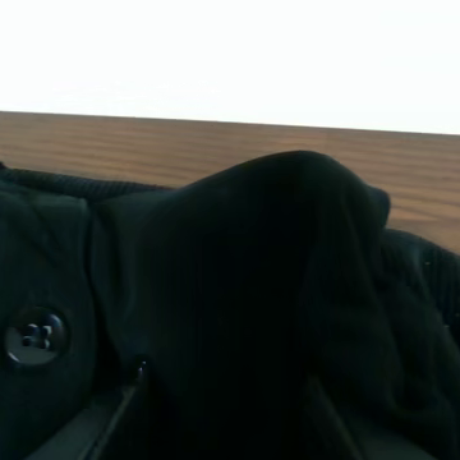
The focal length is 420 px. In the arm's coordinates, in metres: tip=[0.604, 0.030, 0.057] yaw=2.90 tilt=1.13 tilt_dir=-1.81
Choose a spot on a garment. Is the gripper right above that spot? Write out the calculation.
Garment: pixel (335, 344)
Where the gripper would land: (216, 377)
Error right in the image: about 0.026 m
Error up in the image: about 0.003 m
Image right, in the arm's axes = (cos(yaw), sin(yaw)) = (cos(2.90), sin(2.90)) = (-0.971, 0.239)
Image up, in the arm's axes = (-sin(yaw), cos(yaw)) = (-0.239, -0.971)
Move = error right * image right + error up * image up = 0.026 * (-0.971, 0.239) + 0.003 * (-0.239, -0.971) = (-0.026, 0.003) m
Goal = tip + move = (0.604, 0.030) + (-0.026, 0.003) = (0.578, 0.033) m
Distance to move = sqrt((-0.026)^2 + 0.003^2) = 0.026 m
Lined up (within 0.02 m)? 0.026 >= 0.02, so no
